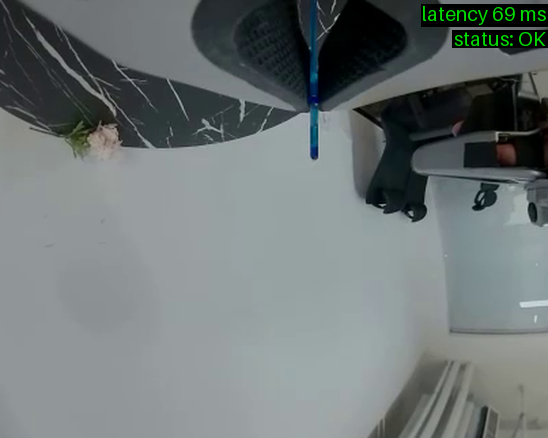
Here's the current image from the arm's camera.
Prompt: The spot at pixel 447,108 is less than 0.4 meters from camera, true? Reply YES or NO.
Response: NO.

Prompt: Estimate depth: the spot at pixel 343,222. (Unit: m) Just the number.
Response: 1.205

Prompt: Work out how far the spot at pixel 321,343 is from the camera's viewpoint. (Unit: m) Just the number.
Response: 0.968

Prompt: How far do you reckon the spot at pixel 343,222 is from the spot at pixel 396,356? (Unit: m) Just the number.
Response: 1.382

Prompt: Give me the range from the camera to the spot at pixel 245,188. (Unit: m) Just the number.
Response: 0.858

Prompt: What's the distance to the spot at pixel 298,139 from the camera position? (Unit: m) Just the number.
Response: 1.089

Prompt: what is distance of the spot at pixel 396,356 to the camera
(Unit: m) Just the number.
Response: 1.418

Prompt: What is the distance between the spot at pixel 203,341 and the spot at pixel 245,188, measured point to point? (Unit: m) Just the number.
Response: 0.601

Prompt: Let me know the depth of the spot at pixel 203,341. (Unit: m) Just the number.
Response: 0.664

